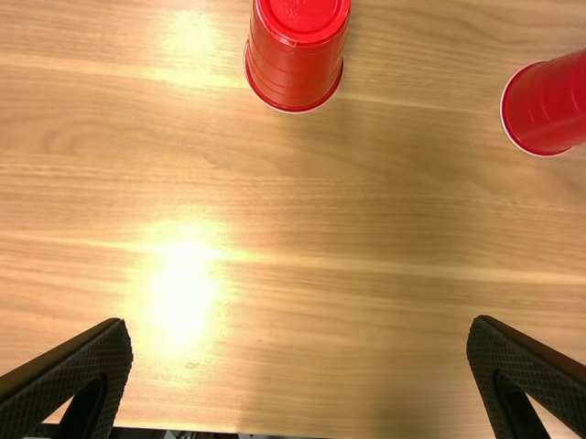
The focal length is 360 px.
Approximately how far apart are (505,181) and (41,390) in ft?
1.315

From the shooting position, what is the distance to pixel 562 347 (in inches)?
14.74

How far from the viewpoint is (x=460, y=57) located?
0.351 metres

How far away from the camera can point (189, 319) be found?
344mm

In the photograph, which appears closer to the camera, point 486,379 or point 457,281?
point 486,379

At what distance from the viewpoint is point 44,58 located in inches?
12.67

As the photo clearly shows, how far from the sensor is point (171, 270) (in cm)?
34.1

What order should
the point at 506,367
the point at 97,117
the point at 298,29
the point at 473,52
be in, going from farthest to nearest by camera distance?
the point at 473,52 → the point at 97,117 → the point at 298,29 → the point at 506,367

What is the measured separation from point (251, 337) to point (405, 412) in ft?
0.580

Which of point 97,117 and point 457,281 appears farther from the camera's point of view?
point 457,281

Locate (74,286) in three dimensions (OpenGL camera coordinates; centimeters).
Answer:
(-20.9, -6.5, -33.5)

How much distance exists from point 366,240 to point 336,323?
0.286ft

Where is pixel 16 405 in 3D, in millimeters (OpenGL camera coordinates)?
(-44, -29, -56)

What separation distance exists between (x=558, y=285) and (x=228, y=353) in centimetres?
34.6

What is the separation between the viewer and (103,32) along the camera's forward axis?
1.064 feet

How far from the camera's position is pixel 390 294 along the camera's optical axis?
35.8cm

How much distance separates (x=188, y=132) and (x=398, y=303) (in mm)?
264

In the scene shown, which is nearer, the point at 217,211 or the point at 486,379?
the point at 486,379

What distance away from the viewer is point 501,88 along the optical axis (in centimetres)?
35.6

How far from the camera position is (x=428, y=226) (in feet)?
1.172

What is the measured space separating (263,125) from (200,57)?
0.086m

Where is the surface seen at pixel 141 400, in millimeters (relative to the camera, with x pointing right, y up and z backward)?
(-150, -178, -345)

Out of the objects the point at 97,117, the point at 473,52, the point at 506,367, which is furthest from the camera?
the point at 473,52
